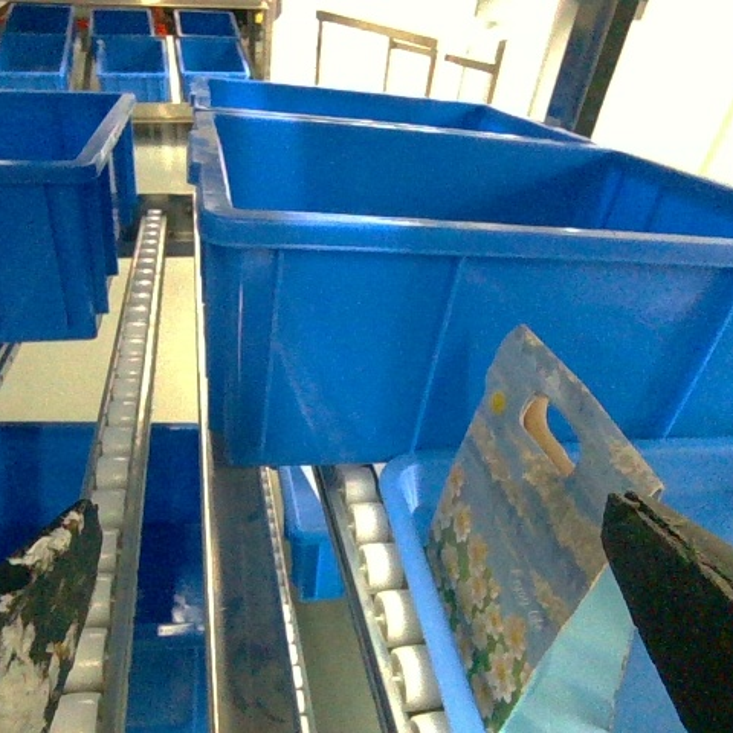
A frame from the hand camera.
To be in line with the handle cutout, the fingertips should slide 0.092 m to the right.
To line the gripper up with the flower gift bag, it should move 0.084 m to the right and 0.137 m down.
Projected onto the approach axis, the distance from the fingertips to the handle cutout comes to 0.147 m.
